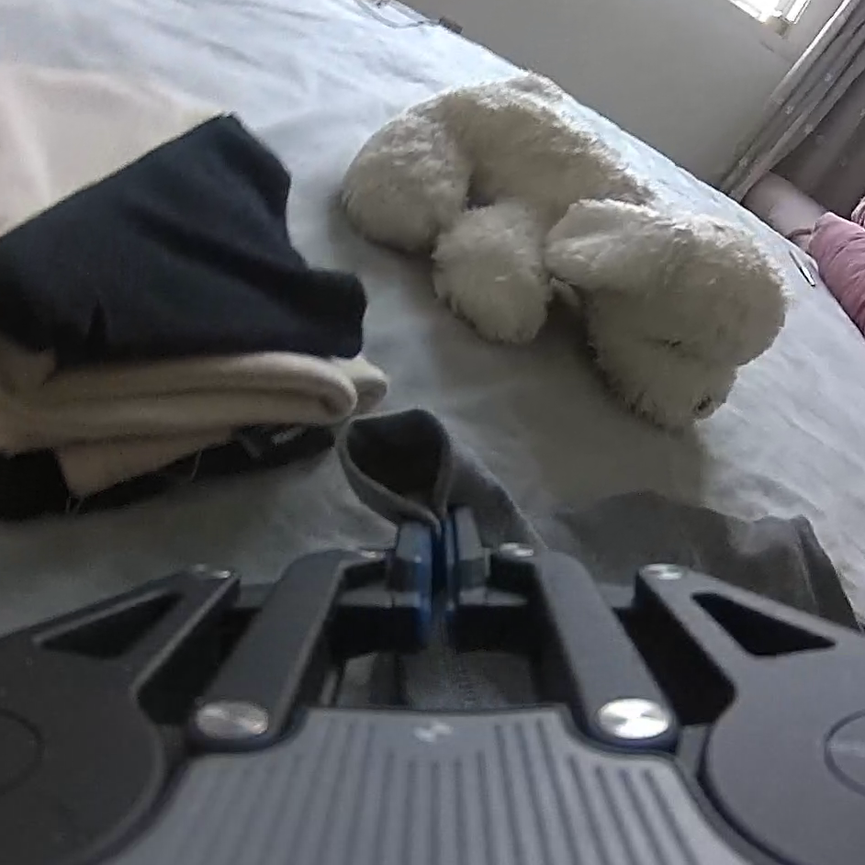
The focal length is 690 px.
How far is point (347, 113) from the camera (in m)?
0.535
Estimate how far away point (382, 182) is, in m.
0.383
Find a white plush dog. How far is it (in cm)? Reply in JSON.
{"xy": [488, 176], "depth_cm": 41.6}
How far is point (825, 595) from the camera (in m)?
0.291
